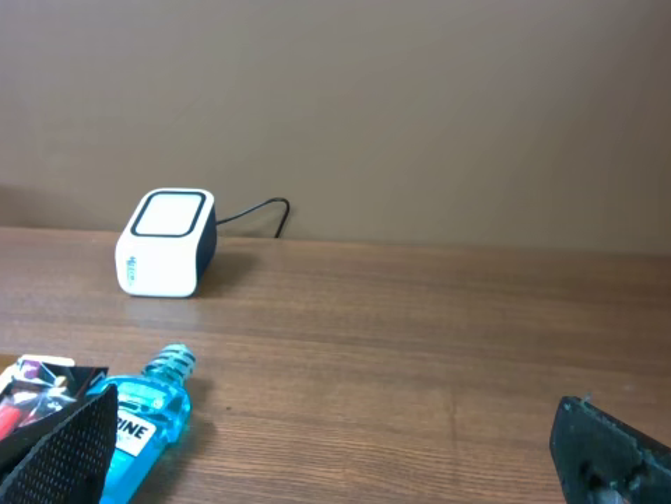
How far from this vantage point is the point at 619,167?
1.827 feet

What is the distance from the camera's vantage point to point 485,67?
0.524 m

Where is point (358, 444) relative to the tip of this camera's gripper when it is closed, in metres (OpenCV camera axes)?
(0.017, 0.100, 0.223)

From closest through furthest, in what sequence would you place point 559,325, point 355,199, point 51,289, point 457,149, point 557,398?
1. point 557,398
2. point 559,325
3. point 51,289
4. point 457,149
5. point 355,199

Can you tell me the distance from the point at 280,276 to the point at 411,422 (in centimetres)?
25.3

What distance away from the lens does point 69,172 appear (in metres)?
0.637

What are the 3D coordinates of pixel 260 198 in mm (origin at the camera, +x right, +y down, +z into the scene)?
(-103, -74, 623)

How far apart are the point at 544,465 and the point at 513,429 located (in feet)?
0.108

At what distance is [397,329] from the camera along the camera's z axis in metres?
0.443

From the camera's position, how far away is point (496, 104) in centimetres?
53.9

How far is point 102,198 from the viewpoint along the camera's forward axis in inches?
25.53

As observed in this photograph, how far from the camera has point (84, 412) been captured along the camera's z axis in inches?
3.29

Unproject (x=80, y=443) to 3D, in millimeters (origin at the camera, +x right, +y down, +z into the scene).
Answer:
(-47, 35, 82)

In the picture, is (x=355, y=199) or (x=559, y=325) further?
(x=355, y=199)

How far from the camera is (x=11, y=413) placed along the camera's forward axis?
0.298 meters

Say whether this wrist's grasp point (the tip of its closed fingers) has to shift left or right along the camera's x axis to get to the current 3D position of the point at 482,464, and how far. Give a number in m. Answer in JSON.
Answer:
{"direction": "right", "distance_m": 0.099}

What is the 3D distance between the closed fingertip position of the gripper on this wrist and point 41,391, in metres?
0.320

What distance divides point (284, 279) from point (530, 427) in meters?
0.301

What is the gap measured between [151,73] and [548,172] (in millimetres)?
515

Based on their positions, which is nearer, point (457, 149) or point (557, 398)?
point (557, 398)

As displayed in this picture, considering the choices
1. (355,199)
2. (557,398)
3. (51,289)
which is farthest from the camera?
(355,199)

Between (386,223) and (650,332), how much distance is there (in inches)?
12.65

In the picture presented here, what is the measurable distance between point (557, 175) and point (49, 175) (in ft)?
2.268

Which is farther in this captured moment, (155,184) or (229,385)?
(155,184)

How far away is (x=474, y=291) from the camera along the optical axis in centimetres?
50.8

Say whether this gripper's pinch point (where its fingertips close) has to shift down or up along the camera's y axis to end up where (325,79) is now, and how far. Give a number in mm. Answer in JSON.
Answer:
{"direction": "up", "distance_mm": 243}

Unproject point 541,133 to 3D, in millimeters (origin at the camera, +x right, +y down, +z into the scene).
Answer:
(251, -144, 549)
